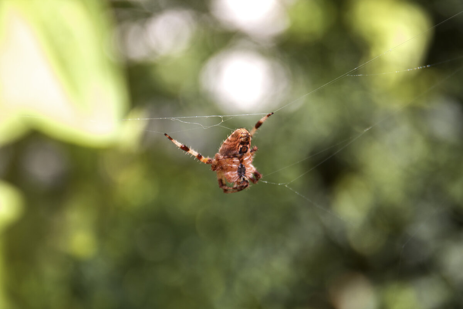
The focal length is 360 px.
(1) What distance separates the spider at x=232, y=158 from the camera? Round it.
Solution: 3 in.
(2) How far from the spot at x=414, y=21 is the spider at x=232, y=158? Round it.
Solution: 3 in.
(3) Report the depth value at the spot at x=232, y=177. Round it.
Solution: 3 in.
